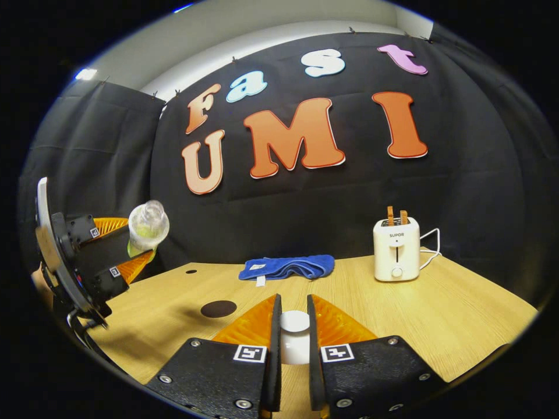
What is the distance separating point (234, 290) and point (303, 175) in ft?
1.606

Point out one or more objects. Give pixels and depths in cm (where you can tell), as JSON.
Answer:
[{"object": "bottle", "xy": [147, 226]}, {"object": "dark round coaster", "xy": [218, 308], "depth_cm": 38.6}, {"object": "cream toaster", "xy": [397, 249], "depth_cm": 35.3}, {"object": "small white lid", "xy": [294, 320], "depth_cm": 10.6}, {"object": "folded blue cloth", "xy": [286, 266], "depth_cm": 57.3}]

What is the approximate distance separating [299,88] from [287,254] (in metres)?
0.791

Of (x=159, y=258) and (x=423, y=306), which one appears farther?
(x=159, y=258)

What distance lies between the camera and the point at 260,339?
81mm

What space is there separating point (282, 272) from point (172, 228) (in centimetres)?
71.5

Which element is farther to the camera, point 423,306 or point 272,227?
point 272,227

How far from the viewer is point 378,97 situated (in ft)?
1.584

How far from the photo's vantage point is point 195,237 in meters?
0.856

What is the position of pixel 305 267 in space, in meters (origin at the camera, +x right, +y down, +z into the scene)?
(0.078, 0.198, 0.527)

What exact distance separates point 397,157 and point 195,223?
2.996 feet

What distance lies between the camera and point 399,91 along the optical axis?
0.439 m

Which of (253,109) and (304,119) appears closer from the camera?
(304,119)

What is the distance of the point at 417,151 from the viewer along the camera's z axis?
451 millimetres

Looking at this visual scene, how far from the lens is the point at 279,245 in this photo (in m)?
0.715

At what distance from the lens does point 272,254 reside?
2.399 feet

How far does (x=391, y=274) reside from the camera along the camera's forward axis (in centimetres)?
35.9

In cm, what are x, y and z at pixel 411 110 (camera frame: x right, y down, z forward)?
(44.4, -39.3, 42.9)
